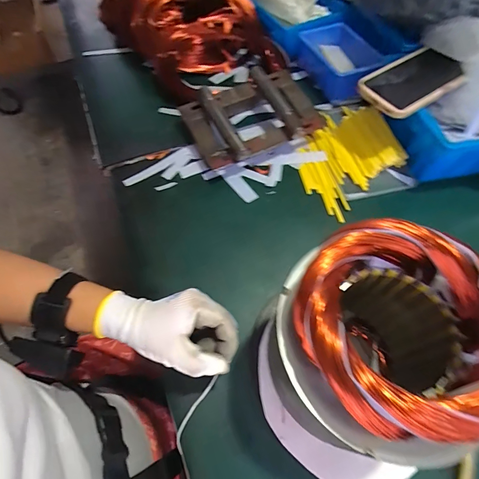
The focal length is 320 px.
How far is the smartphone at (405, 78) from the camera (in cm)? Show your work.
Opposite edges: (370, 104), (456, 60)
Real size across the line of sight ≈ 13.5 cm
Size in the image = √((456 − 370)² + (104 − 60)²) = 97 px
Distance = focal length × real size ÷ size in the image = 320 × 13.5 ÷ 97 = 44.5 cm
